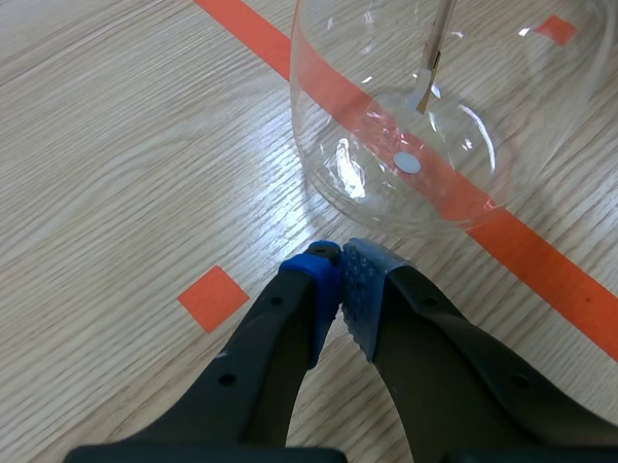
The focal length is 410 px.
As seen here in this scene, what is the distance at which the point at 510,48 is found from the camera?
200mm

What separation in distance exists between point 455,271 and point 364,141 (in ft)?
0.223

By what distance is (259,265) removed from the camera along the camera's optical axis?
0.509 feet

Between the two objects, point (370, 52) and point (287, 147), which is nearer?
point (287, 147)

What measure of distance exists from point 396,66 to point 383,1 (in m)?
0.049

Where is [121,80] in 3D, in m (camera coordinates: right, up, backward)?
(-0.094, 0.076, -0.203)

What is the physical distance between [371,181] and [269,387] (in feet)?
0.381

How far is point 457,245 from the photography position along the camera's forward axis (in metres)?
0.155

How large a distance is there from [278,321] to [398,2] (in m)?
0.203

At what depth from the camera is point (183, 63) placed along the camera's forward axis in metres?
0.206

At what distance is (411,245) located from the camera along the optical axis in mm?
156

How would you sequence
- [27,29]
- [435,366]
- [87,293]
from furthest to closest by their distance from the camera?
1. [27,29]
2. [87,293]
3. [435,366]

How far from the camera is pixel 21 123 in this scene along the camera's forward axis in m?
0.194

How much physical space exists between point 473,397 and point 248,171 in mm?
132

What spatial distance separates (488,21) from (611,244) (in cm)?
12.9

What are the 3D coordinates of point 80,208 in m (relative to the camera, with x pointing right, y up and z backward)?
(-0.097, 0.010, -0.171)

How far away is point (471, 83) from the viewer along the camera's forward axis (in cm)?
19.0

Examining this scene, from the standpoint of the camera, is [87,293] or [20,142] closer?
[87,293]

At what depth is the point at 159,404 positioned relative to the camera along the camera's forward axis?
0.442 feet

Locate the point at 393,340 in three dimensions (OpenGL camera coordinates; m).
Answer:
(0.020, -0.026, -0.096)

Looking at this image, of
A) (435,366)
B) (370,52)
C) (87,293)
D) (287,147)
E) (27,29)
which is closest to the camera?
(435,366)

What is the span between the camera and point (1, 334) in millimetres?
148

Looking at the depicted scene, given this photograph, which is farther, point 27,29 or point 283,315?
point 27,29
